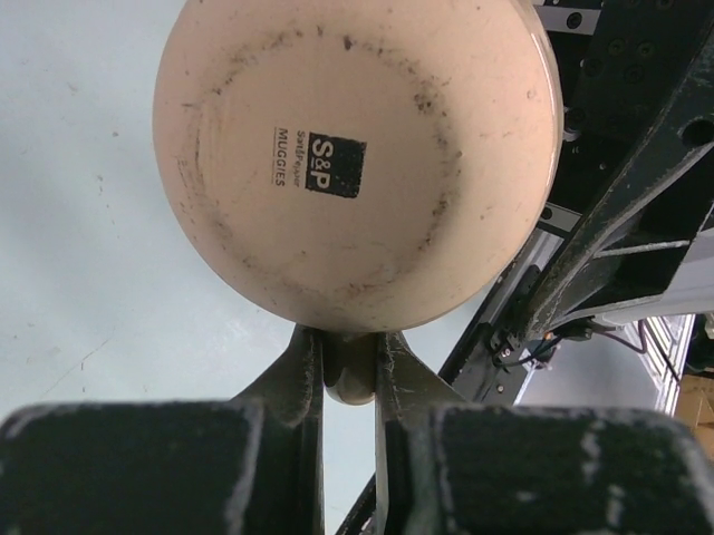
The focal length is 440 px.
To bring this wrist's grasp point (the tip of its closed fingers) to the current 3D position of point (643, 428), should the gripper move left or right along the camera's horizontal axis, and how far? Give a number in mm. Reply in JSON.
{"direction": "right", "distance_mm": 24}

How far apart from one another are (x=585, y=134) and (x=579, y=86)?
0.070ft

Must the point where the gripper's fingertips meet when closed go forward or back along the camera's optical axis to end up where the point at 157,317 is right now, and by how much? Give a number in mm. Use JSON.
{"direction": "forward", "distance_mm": 253}

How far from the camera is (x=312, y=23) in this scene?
0.077 metres

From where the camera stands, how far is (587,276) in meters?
0.160

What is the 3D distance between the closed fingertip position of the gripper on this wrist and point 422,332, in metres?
0.460

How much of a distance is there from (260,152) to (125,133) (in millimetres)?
400

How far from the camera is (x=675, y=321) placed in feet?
3.563

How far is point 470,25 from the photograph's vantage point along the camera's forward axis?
0.255 ft

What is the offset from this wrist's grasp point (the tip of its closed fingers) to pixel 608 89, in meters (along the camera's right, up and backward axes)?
(0.096, 0.087, -0.015)

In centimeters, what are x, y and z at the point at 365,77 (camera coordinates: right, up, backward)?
(0.1, 3.5, -7.9)

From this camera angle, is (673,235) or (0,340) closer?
(673,235)

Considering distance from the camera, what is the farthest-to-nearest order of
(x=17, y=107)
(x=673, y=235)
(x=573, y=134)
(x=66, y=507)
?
1. (x=17, y=107)
2. (x=573, y=134)
3. (x=673, y=235)
4. (x=66, y=507)

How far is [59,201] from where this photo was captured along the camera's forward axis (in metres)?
0.372

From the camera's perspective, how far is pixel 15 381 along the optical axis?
33.5 cm

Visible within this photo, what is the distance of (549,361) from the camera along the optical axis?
74.6 cm

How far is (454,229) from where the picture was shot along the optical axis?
89mm

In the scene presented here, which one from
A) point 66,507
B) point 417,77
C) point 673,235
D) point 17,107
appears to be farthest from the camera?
point 17,107

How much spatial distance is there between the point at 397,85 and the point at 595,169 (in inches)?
5.69

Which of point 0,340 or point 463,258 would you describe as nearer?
point 463,258

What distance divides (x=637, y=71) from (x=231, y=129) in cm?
14.9

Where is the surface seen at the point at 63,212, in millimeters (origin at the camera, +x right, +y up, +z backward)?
(-257, 51, -373)

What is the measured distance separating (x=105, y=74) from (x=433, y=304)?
45.3cm

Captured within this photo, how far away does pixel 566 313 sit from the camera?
162mm

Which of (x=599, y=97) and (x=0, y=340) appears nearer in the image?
(x=599, y=97)

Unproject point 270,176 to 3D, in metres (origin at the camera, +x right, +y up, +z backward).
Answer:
(-0.019, 0.019, -0.090)

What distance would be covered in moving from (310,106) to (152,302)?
37.3 cm
